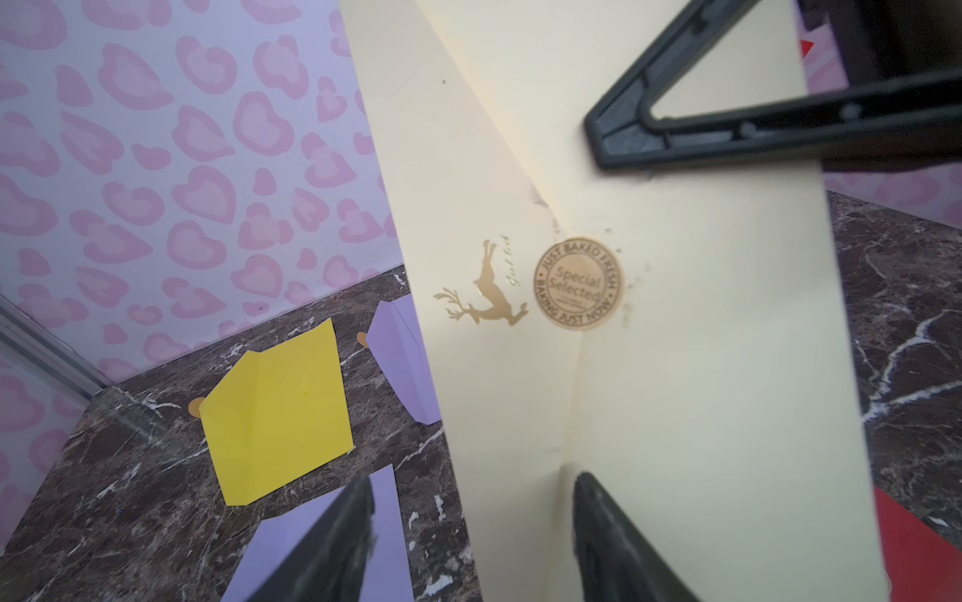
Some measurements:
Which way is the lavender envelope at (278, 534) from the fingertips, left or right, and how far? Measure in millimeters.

left by 175 millimeters

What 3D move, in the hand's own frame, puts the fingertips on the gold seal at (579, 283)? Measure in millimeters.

right by 31 millimeters, up by 49 millimeters, forward by 25 millimeters

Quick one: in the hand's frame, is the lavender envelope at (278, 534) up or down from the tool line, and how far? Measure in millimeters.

down by 230 millimeters

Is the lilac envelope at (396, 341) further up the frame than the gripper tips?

yes

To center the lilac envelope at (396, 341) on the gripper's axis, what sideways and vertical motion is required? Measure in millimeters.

left by 98 millimeters, down by 158 millimeters

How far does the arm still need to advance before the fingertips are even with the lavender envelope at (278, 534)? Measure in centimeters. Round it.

12 centimeters

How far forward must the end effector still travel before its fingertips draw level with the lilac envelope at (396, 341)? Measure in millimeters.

311 millimeters

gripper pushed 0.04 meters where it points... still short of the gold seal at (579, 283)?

no

